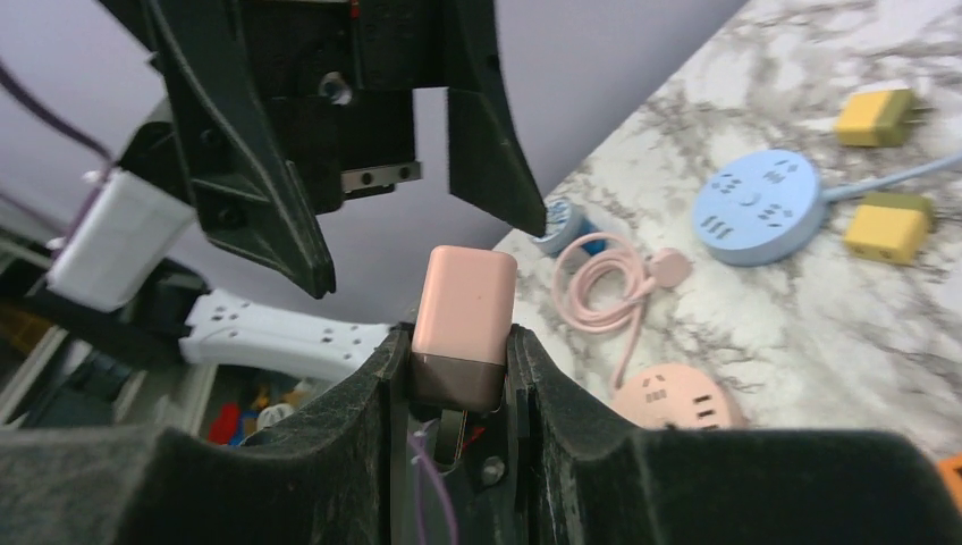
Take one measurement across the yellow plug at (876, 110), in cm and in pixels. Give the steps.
Actual size ≈ 4.6 cm
Opposite edges: (876, 91), (876, 145)
Size in pixels = 145 - 91 = 54 px
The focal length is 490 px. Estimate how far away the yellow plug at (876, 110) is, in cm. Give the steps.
Distance from the camera = focal length · actual size / size in pixels = 490 · 4.6 / 54 = 41.7 cm
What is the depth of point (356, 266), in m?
0.787
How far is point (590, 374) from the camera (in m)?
0.507
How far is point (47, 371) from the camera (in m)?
1.946
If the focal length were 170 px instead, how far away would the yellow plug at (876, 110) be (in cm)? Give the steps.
Distance from the camera = focal length · actual size / size in pixels = 170 · 4.6 / 54 = 14.5 cm
